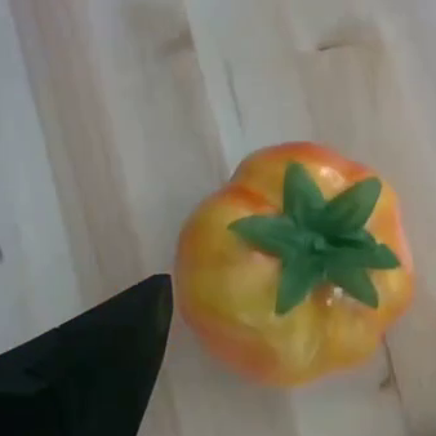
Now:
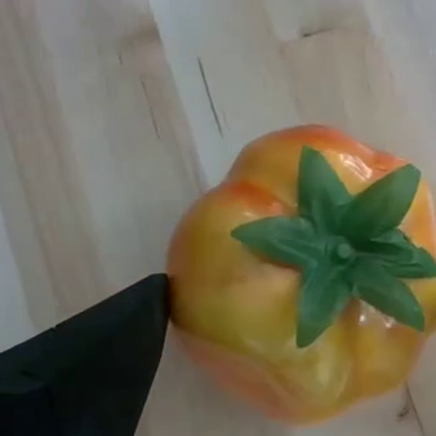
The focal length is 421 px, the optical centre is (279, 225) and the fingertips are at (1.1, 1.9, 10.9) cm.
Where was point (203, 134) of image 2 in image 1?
[227, 130]
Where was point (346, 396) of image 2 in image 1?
[316, 363]
